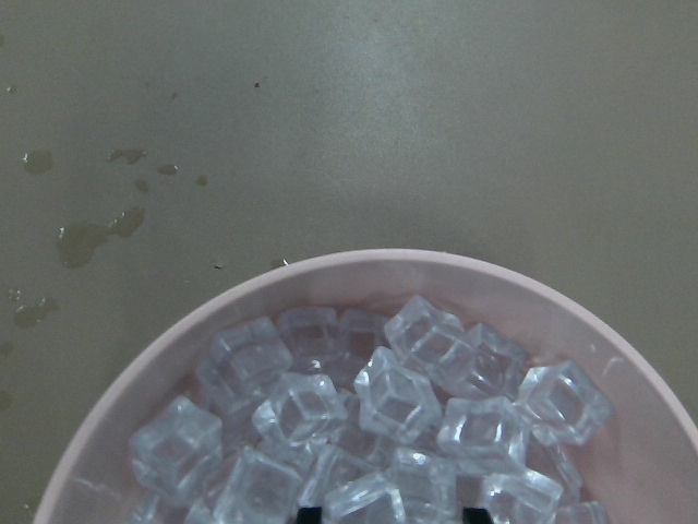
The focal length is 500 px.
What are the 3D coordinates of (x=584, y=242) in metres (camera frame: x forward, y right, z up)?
(0.260, 0.120, 0.009)

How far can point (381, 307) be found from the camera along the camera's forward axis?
0.186 m

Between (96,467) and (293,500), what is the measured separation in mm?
62

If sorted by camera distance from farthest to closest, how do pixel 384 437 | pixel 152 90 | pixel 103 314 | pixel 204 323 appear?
pixel 152 90
pixel 103 314
pixel 384 437
pixel 204 323

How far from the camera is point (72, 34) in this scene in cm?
25.7

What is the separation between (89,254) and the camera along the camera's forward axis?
0.782ft

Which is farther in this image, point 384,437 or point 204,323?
point 384,437

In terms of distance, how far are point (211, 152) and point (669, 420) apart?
0.219m

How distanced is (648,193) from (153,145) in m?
0.258

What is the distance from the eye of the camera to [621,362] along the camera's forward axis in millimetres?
155

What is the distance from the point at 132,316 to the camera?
9.25 inches

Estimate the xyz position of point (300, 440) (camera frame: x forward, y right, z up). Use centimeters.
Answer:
(17.4, -1.7, -6.2)

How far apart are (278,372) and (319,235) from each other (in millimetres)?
92

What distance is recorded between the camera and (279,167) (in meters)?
0.253

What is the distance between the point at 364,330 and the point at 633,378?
0.290ft

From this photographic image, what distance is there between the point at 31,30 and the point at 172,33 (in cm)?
7.1

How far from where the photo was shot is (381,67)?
0.267 m

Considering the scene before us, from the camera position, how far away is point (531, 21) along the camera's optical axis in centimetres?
28.0

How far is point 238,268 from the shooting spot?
0.803 ft

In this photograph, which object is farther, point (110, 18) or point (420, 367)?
point (110, 18)

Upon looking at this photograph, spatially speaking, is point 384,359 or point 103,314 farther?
point 103,314

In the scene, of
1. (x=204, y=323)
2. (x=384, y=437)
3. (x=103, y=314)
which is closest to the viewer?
(x=204, y=323)

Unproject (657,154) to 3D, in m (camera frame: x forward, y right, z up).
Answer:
(0.272, 0.166, 0.057)
